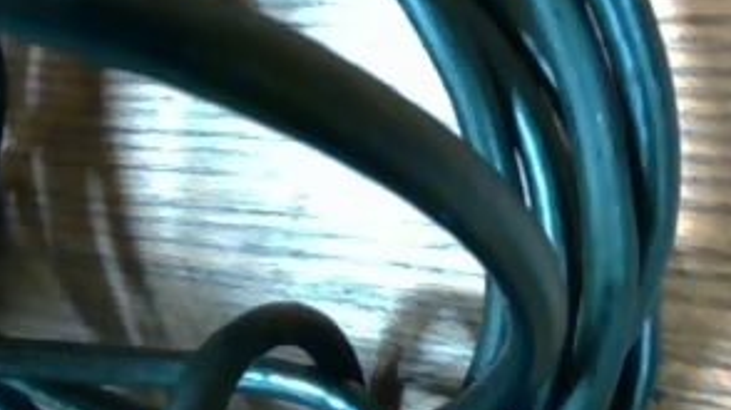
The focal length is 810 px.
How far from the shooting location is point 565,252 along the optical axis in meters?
0.089

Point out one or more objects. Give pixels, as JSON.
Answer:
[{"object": "coiled cables", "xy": [284, 132]}]

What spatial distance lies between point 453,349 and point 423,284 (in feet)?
0.033

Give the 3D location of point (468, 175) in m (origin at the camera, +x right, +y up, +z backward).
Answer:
(0.008, 0.002, -0.061)

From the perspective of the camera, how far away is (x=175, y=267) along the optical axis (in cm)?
14.0

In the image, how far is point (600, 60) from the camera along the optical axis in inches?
3.23

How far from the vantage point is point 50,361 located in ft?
0.412

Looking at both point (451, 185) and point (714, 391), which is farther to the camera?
point (714, 391)

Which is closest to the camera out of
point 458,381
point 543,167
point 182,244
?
point 543,167

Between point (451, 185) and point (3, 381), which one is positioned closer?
point (451, 185)

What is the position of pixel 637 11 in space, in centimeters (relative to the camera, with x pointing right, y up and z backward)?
(2.8, 2.0, -8.0)

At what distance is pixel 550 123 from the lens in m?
0.092

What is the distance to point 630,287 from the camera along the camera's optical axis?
8.3 centimetres

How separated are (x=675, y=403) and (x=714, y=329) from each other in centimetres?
1.1

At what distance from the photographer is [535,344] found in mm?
76

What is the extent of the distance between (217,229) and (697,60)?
78 mm

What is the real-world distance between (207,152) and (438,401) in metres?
0.054

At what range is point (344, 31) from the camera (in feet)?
0.384
